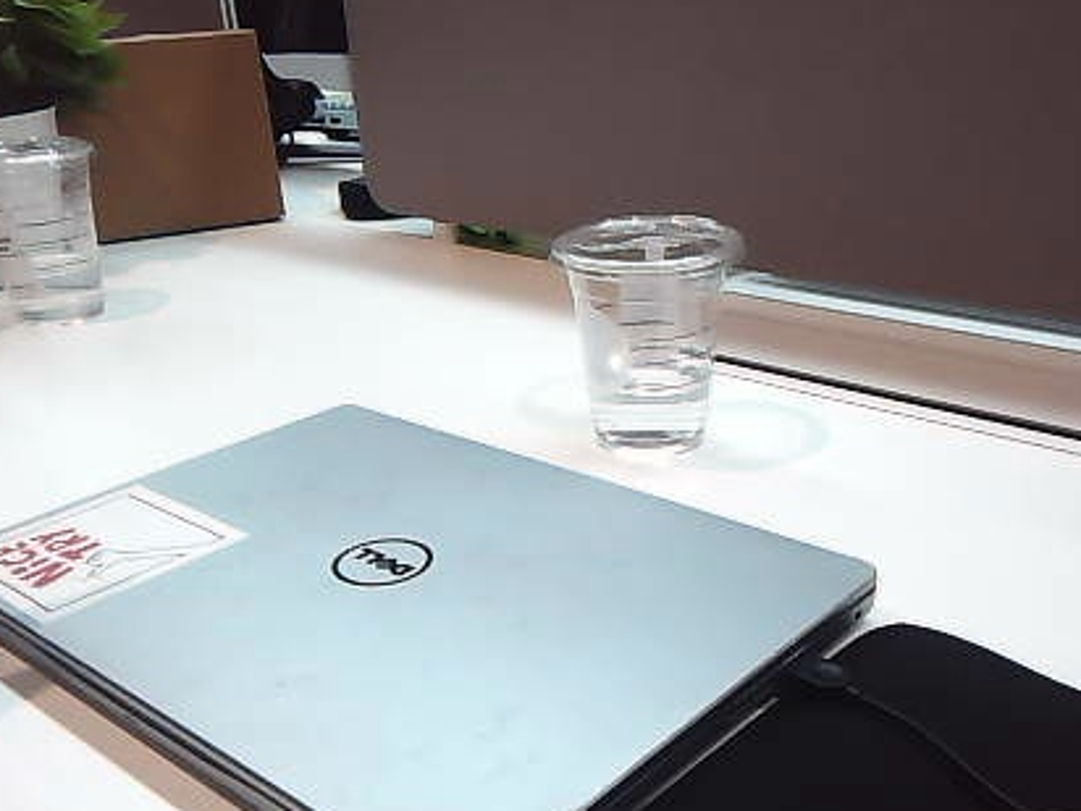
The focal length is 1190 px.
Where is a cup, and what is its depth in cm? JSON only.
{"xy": [644, 276], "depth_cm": 56.5}
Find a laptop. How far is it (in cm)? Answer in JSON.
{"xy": [434, 649], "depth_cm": 42.1}
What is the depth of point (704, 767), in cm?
37.4
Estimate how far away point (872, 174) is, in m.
0.766
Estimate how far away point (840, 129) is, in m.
0.770
